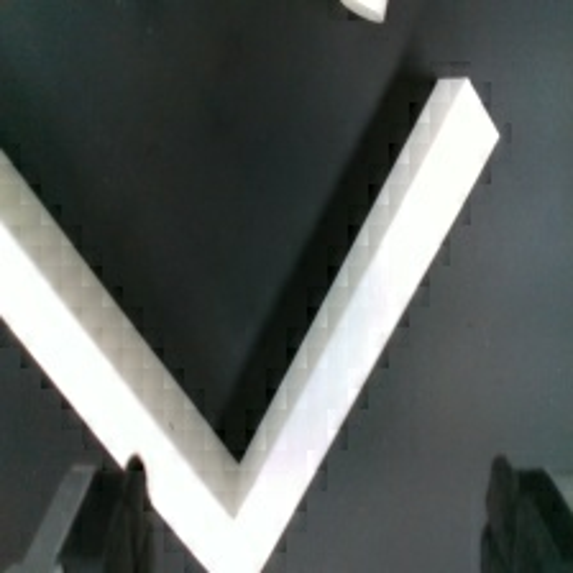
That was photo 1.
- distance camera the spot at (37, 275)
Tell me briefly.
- I'd estimate 6.7 in.
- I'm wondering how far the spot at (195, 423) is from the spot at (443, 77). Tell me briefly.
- 6.1 in or so.
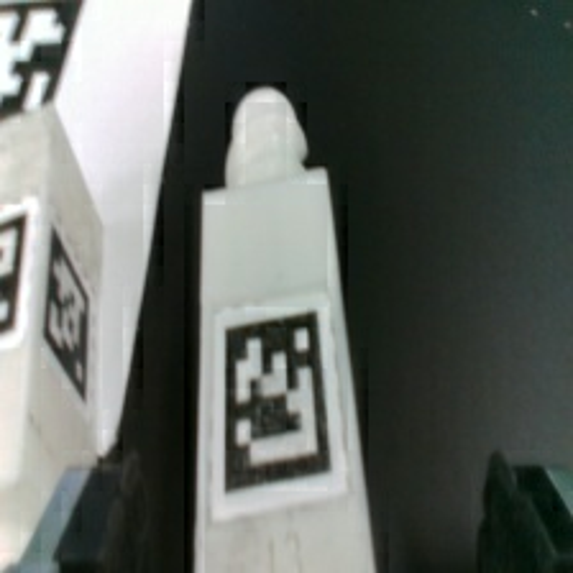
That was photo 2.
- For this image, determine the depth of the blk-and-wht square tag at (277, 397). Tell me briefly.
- Roughly 3.1 in.
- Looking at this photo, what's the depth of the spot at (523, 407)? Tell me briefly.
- Approximately 4.1 in.
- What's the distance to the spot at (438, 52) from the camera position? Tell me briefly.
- Close to 6.0 in.
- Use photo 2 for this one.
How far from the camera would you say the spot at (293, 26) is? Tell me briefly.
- Roughly 6.5 in from the viewpoint.
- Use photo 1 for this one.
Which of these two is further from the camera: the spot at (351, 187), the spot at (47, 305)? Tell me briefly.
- Farther: the spot at (351, 187)
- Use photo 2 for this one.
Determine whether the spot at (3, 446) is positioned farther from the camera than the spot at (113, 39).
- no
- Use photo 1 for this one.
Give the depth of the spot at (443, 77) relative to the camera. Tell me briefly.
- Roughly 7.6 in.
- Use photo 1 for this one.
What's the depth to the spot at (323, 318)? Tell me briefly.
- Close to 7.8 in.
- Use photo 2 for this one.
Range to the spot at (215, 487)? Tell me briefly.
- Close to 2.9 in.
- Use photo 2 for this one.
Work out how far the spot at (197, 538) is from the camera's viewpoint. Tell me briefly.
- About 2.8 in.
